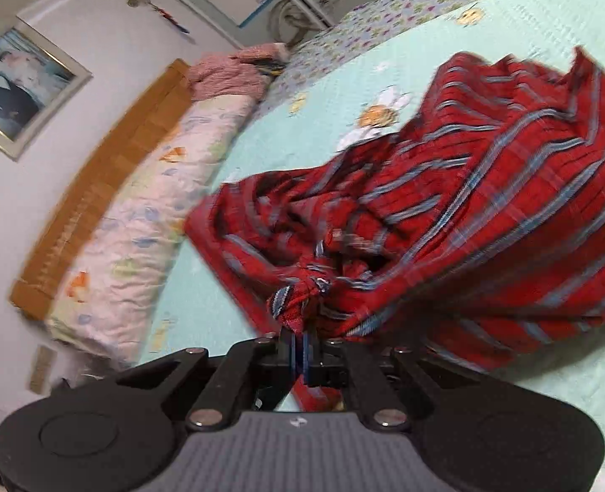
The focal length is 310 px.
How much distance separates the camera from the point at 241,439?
5.1cm

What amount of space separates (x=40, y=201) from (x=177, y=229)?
0.958 metres

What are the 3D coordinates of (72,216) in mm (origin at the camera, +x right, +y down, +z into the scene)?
(-1051, -145, 1158)

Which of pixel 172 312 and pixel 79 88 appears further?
pixel 79 88

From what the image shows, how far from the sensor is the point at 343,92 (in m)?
0.694

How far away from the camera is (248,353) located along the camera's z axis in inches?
3.47

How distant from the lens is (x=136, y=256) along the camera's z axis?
82.8 cm

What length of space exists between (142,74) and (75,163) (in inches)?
29.33

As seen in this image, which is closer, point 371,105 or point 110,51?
point 371,105

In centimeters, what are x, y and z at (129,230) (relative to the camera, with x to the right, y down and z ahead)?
(-52.6, -5.0, 85.2)

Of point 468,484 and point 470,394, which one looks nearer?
point 468,484

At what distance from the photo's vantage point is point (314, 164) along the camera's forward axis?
59.4cm

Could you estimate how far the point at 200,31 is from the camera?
1.955 metres

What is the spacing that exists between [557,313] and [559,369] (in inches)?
3.45

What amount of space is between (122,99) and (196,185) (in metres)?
1.100

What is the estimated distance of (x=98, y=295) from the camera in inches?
29.73

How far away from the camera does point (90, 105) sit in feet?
4.440
